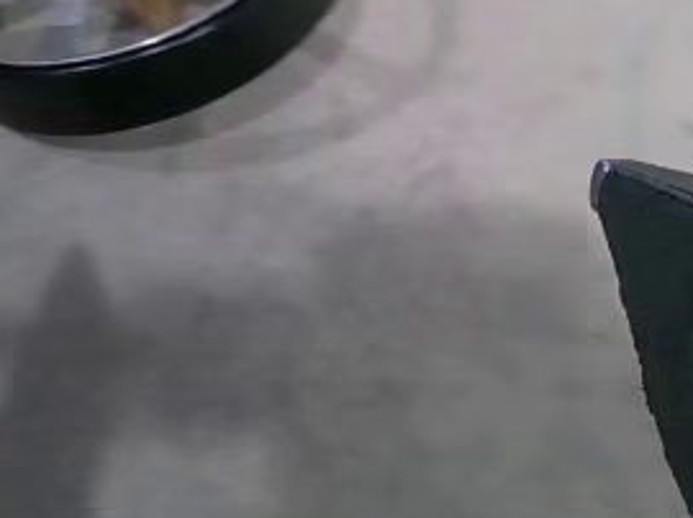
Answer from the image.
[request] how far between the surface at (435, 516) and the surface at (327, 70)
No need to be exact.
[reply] That's roughly 8 centimeters.
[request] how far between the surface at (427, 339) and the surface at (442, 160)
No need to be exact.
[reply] That's roughly 4 centimeters.
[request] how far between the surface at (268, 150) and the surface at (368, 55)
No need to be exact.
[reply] That's roughly 3 centimeters.
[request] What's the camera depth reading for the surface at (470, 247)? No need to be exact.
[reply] It's roughly 18 centimeters from the lens.
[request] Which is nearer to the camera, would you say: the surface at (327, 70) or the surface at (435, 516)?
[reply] The surface at (435, 516), by the look of it.
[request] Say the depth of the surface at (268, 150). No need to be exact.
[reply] It's 18 centimeters away.
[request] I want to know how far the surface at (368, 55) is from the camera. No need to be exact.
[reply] The camera is 20 centimeters from the surface at (368, 55).
